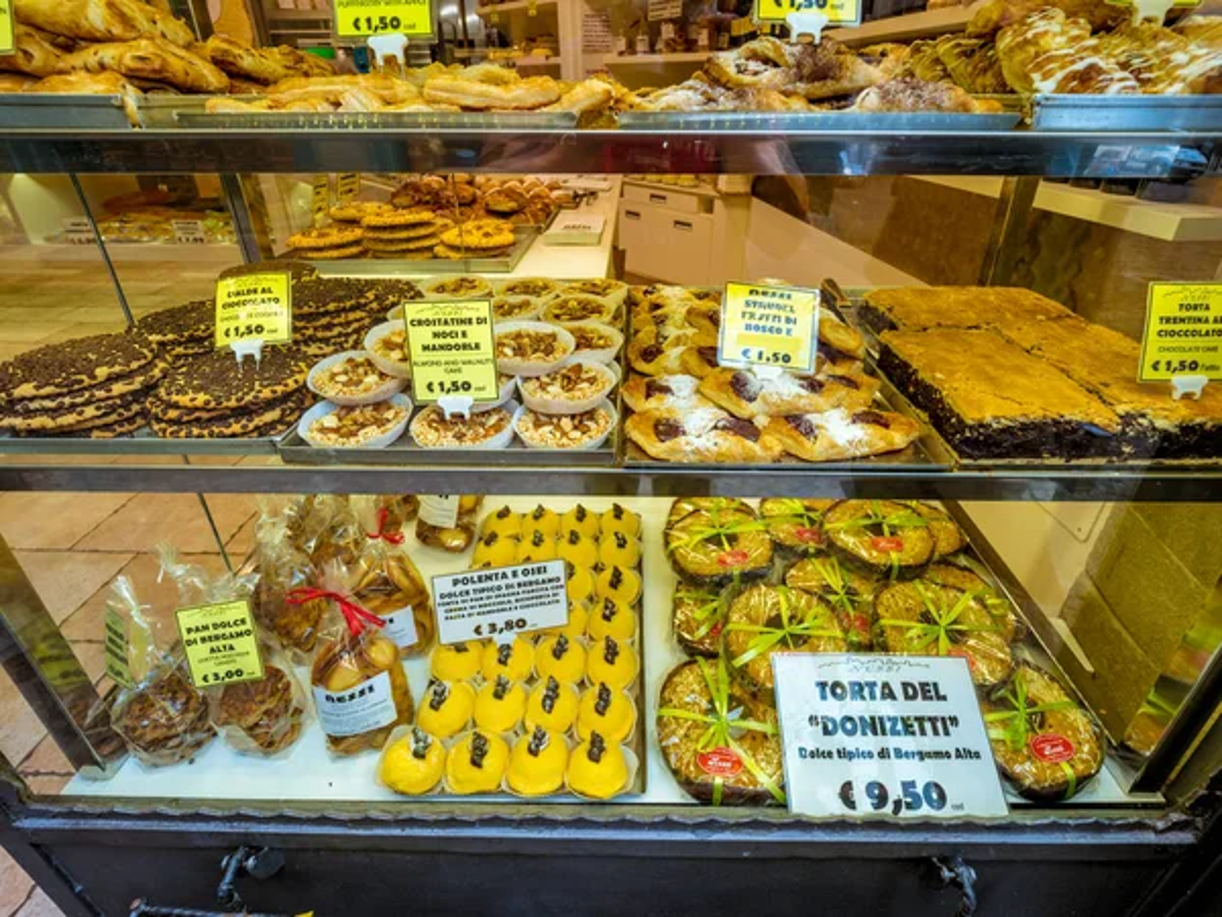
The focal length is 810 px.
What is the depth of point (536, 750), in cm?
72.3
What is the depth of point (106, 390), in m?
0.69
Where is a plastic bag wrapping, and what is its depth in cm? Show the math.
Location: (245, 699)
Endpoints: (172, 549), (282, 750)
Apparent size = √((282 - 172)² + (750 - 549)²) = 229 px
Real size ≈ 21.8 cm
Depth = focal length · real size / apparent size = 810 · 21.8 / 229 = 77.1 cm
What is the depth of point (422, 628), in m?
0.89
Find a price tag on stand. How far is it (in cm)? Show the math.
Location: (884, 738)
Endpoints: (776, 704), (996, 773)
Apparent size = √((996 - 776)² + (773 - 704)²) = 231 px
Real size ≈ 20.0 cm
Depth = focal length · real size / apparent size = 810 · 20.0 / 231 = 70.1 cm
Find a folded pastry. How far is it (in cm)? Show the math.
Location: (785, 392)
Endpoints: (699, 390), (876, 392)
Apparent size = √((876 - 699)² + (392 - 390)²) = 177 px
Real size ≈ 15.6 cm
Depth = focal length · real size / apparent size = 810 · 15.6 / 177 = 71.4 cm
